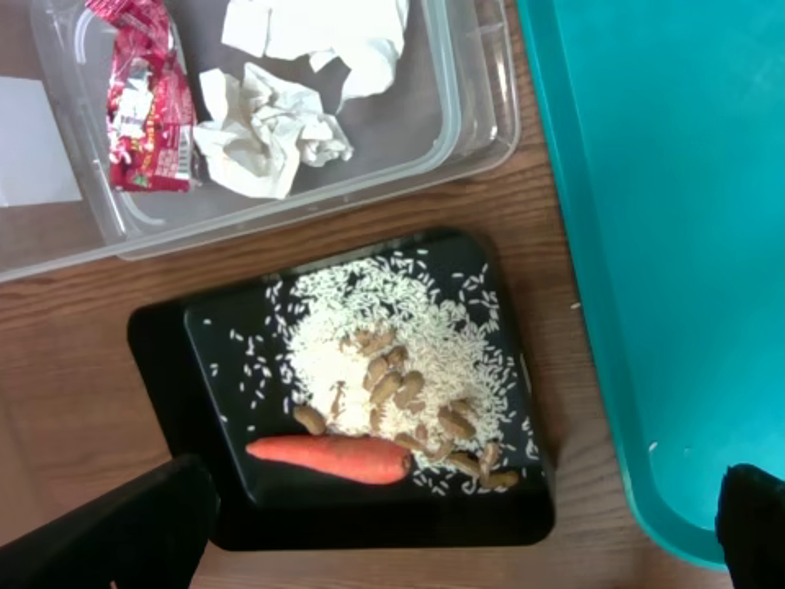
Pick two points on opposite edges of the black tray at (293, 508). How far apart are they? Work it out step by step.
Real size ≈ 19.4 cm
Edges: (305, 266), (375, 547)
Apparent size = √((375 - 305)² + (547 - 266)²) = 290 px
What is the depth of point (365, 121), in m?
0.312
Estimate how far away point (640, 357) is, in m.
0.292
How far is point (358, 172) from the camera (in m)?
0.321
